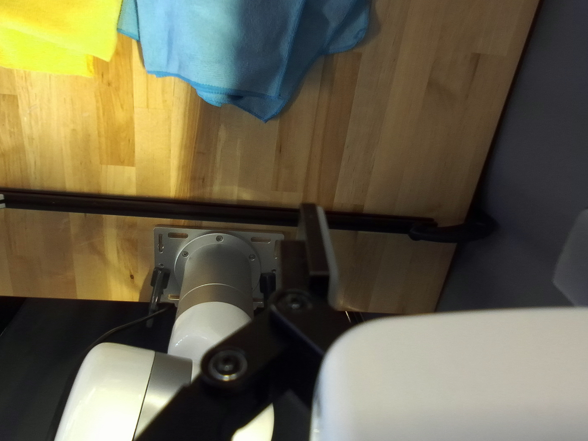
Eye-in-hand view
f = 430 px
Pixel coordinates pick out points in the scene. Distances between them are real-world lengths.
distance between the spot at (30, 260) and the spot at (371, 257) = 50 cm
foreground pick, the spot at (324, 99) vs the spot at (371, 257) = The spot at (324, 99)
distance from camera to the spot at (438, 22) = 54 cm
